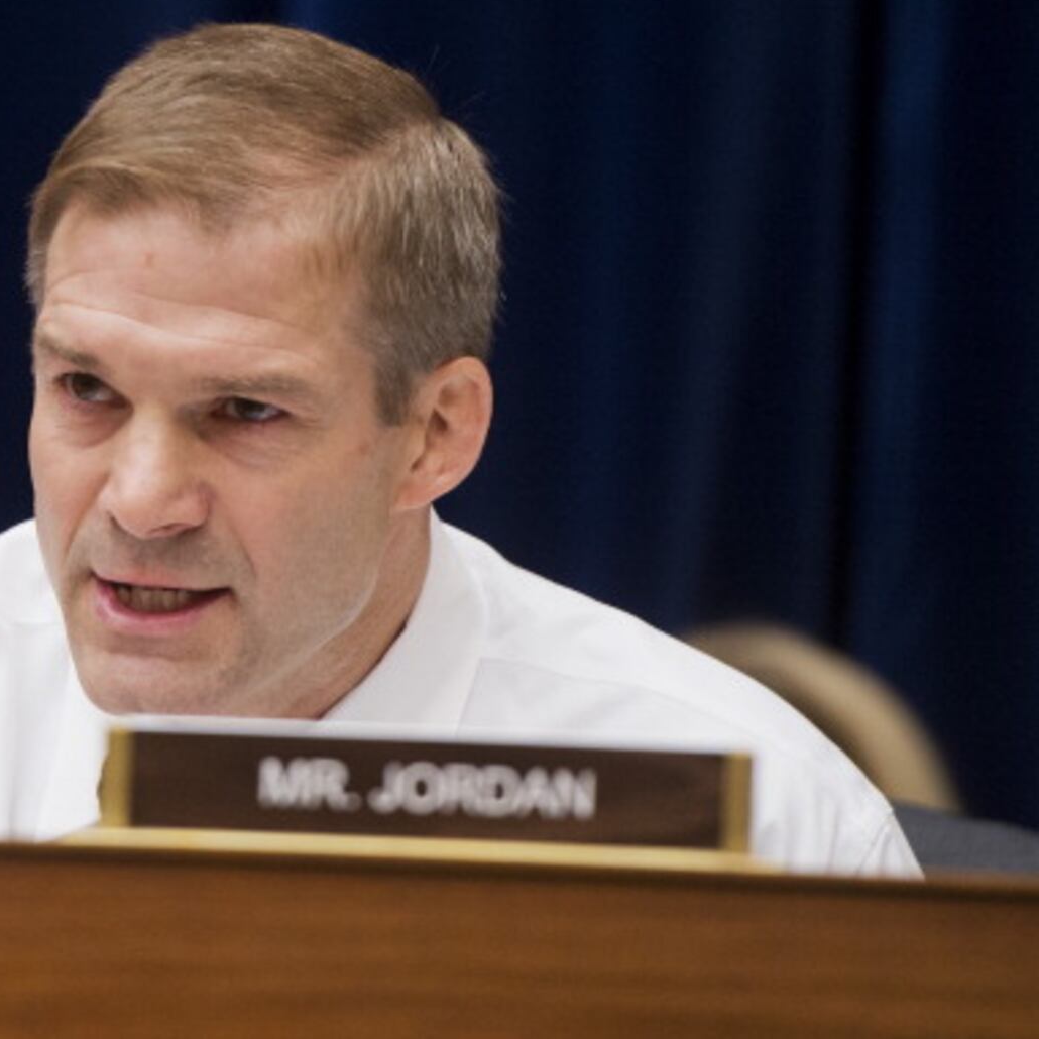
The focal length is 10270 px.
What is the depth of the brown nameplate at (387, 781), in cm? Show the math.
Endpoints: (102, 773), (754, 797)
Real size ≈ 21.2 cm
Size in pixels = √((754 − 102)² + (797 − 773)²) = 652 px
Distance from the camera = focal length × real size ÷ size in pixels = 10270 × 21.2 ÷ 652 = 333.9 cm
